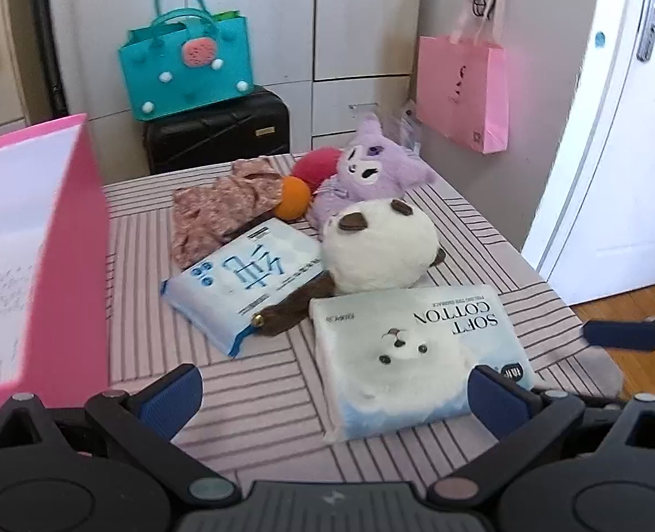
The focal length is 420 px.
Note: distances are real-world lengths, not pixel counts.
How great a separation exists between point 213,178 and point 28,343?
12.99 inches

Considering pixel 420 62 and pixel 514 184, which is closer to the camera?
pixel 514 184

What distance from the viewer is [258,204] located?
352mm

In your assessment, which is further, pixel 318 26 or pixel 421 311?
pixel 318 26

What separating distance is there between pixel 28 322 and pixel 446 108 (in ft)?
3.543

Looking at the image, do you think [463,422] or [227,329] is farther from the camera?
[227,329]

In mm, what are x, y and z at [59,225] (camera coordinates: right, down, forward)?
(-154, -24, 204)

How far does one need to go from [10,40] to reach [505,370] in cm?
133.8

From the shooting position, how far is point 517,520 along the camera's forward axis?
4.9cm

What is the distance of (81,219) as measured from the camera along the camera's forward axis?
0.255 meters

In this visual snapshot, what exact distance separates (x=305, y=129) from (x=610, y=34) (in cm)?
92.5

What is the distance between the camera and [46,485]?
0.165 feet

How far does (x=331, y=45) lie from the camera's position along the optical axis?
1.104 metres

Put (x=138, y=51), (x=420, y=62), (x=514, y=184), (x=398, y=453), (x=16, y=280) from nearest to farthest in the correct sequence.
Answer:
1. (x=398, y=453)
2. (x=16, y=280)
3. (x=138, y=51)
4. (x=514, y=184)
5. (x=420, y=62)

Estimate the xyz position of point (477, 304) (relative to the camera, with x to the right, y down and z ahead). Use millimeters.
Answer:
(105, 27, 280)

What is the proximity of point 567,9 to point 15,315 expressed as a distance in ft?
3.301

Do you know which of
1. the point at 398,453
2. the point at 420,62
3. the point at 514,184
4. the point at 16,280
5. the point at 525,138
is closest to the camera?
the point at 398,453

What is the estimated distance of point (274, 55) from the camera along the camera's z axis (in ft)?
3.494

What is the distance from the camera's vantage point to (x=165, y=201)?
40.3 cm

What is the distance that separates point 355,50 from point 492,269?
103.0 centimetres

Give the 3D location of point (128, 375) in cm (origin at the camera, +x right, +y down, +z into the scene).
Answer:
(-13.3, 7.2, 24.9)

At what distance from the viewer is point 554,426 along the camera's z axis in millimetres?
74

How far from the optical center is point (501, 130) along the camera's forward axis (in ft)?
2.968
